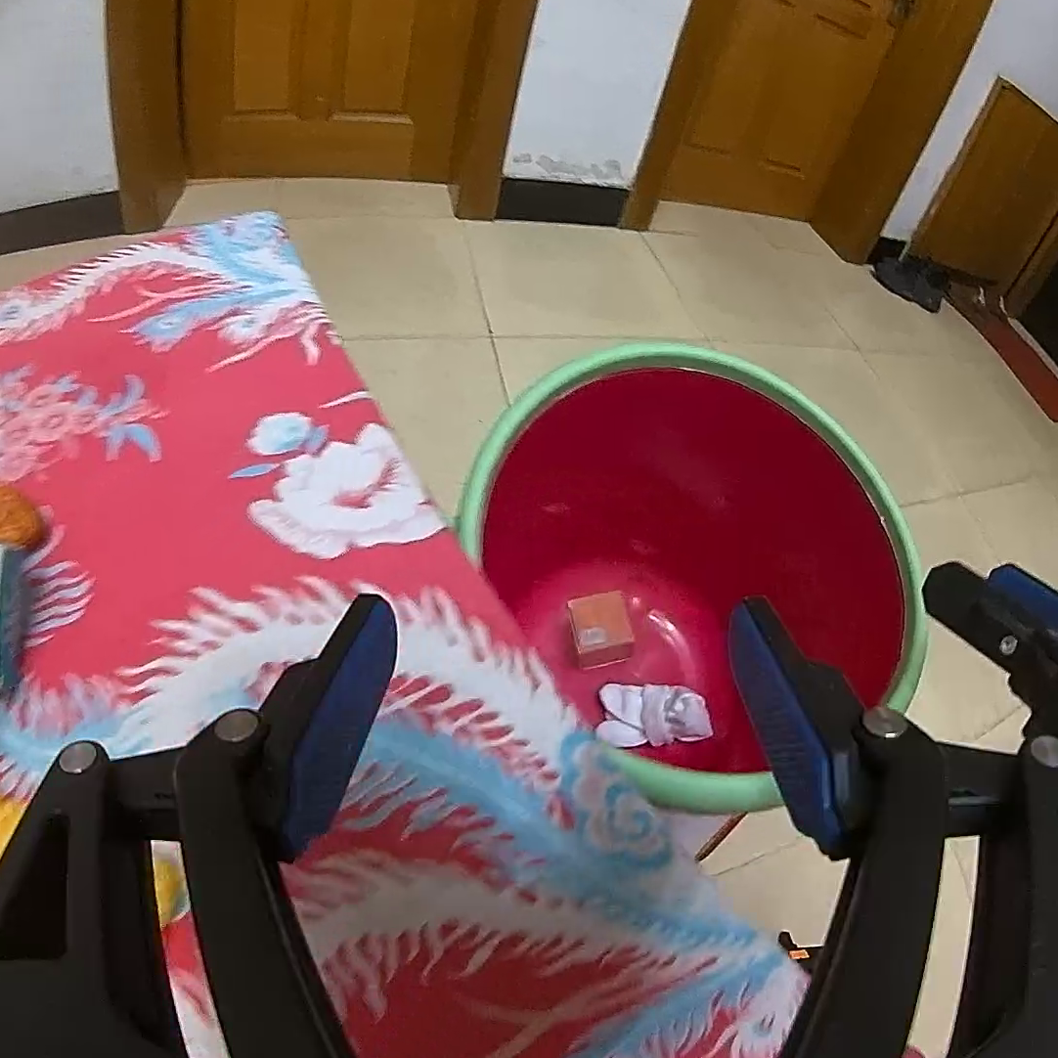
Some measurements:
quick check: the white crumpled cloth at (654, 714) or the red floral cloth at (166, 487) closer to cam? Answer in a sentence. The white crumpled cloth at (654, 714) and the red floral cloth at (166, 487) differ in depth, and the closer of them is the red floral cloth.
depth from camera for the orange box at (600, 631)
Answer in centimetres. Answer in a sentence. Relative to the camera, the orange box at (600, 631) sits at a depth of 44.1 cm.
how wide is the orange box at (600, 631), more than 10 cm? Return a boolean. false
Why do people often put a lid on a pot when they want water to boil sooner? A lid traps heat and steam, so the water warms up faster.
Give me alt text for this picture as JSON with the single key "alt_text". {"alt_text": "A black and blue gripper above a red patterned cloth, beside a green-rimmed red tub holding a small box and a white bundle on a tiled floor."}
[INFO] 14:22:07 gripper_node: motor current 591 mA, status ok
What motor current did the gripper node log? The gripper node logged a motor current of 591 mA.
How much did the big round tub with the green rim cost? Can't tell from the photo.
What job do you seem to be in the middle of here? Putting items into a tub.
